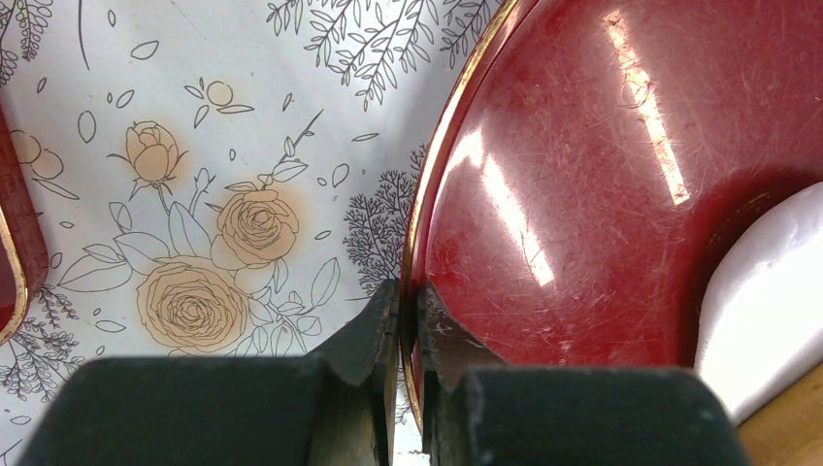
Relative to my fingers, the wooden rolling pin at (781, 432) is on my right.
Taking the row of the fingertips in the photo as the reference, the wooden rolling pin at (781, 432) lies below it.
